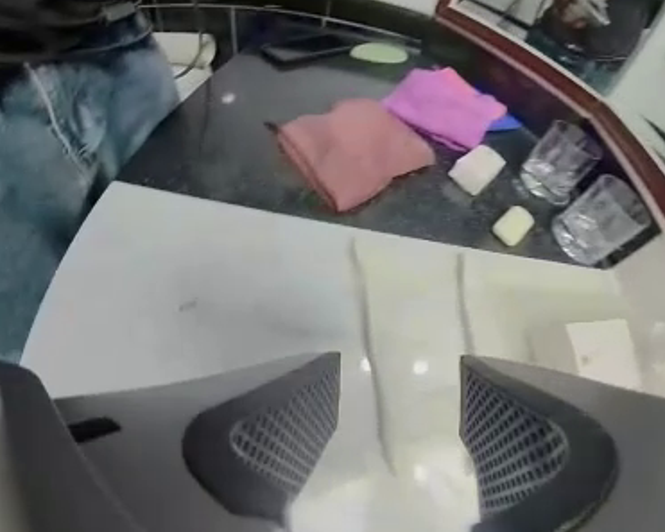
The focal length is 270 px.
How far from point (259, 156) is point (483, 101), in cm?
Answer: 34.6
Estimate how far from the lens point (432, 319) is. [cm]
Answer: 21.5
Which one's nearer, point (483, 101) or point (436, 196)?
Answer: point (436, 196)
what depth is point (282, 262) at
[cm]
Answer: 23.2
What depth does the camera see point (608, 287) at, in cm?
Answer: 22.9
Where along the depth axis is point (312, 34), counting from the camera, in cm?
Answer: 44.5
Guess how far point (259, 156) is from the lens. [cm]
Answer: 28.4
